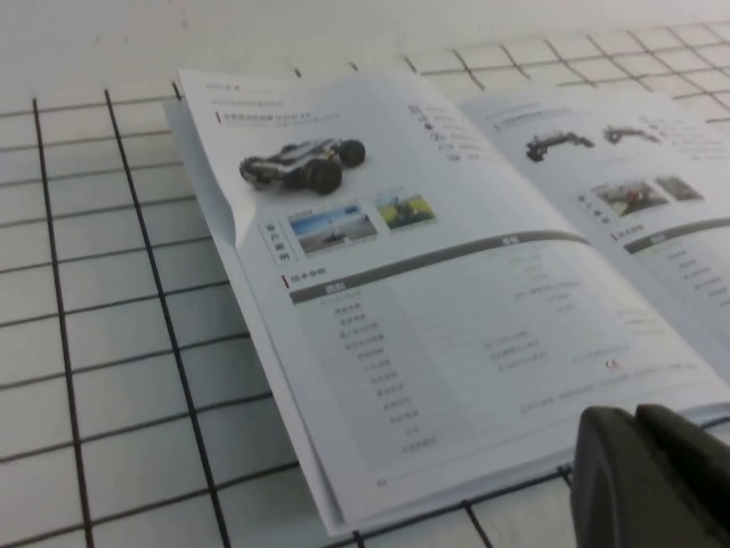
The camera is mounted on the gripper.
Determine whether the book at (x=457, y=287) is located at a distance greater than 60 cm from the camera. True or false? False.
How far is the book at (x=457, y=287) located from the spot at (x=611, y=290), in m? 0.081 m.
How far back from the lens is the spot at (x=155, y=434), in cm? 31.1 cm.
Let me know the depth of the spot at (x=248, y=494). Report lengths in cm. 29.3 cm.
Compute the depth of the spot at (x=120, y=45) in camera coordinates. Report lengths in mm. 497 mm.
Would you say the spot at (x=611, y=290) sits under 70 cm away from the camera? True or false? True.
